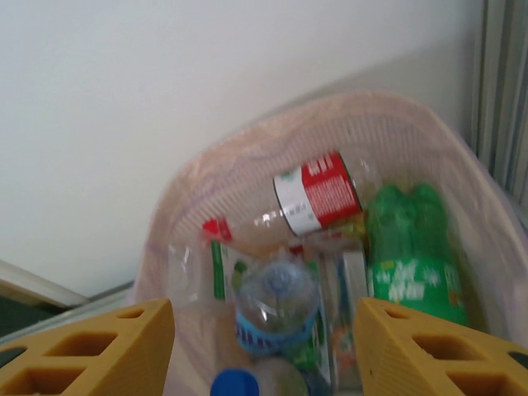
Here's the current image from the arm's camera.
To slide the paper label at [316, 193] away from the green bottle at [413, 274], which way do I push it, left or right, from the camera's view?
left
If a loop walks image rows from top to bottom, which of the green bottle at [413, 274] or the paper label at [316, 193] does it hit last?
the green bottle
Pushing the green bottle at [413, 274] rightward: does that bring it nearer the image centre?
no
